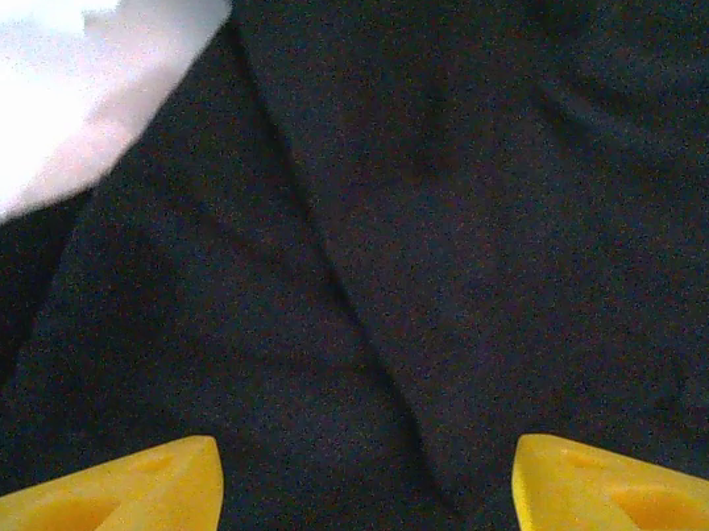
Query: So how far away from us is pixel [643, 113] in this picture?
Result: Approx. 9.0 in
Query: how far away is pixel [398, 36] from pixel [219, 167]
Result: Approx. 2.9 in
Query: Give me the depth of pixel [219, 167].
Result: Approx. 5.6 in
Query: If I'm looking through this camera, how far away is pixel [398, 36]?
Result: Approx. 6.6 in
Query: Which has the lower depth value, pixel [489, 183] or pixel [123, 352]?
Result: Pixel [123, 352]
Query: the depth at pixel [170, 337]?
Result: Approx. 5.4 in
